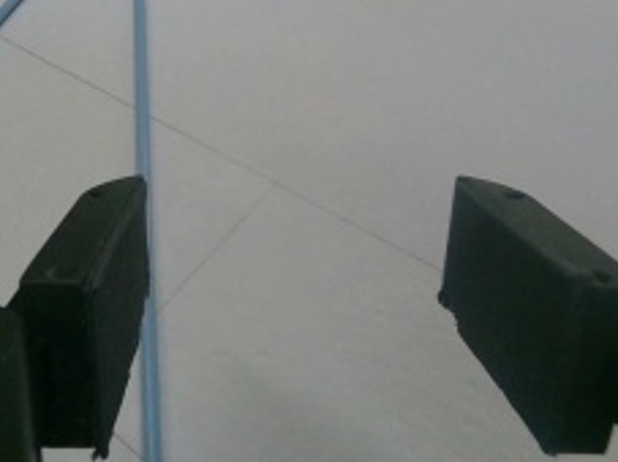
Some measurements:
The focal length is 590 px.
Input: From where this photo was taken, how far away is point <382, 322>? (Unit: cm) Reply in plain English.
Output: 17.4 cm.
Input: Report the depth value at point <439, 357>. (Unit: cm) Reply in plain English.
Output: Depth: 16.8 cm.
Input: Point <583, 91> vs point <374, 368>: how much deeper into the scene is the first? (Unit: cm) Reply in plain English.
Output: Close to 6.3 cm.
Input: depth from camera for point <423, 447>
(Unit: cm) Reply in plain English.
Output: Close to 15.5 cm.
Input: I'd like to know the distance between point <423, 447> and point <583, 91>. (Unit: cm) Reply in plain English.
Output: Straight line: 14.9 cm.
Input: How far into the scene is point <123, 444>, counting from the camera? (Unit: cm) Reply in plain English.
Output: Depth: 15.2 cm.
